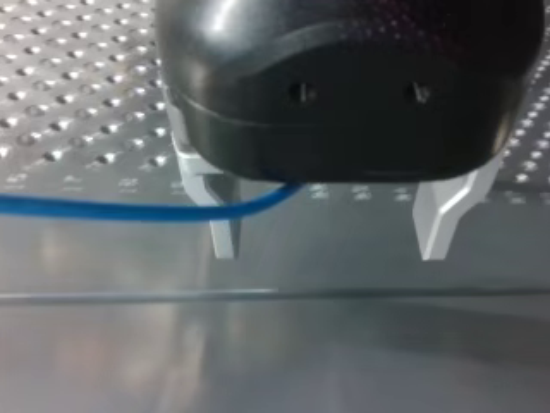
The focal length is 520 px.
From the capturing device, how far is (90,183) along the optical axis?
0.206m

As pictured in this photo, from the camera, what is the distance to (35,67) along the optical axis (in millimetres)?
254

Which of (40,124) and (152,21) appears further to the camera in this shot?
(152,21)

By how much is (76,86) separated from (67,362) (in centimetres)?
14.3

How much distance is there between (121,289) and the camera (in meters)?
0.174

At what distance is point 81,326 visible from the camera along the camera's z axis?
0.531 feet

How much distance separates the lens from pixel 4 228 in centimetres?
18.4

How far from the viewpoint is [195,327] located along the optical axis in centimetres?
16.9

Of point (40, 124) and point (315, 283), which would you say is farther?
point (40, 124)

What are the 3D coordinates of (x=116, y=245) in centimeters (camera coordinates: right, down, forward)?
(-5.6, 1.4, 18.7)

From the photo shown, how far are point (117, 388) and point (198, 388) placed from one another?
2.3cm

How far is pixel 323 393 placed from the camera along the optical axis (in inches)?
6.31

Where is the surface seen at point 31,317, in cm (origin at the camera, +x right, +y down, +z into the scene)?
(-7.4, 3.4, 16.1)

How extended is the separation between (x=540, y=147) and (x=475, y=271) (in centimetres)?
12.0

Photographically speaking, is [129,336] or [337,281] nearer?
[129,336]

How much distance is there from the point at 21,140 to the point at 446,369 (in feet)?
0.611

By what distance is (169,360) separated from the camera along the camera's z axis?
0.159m
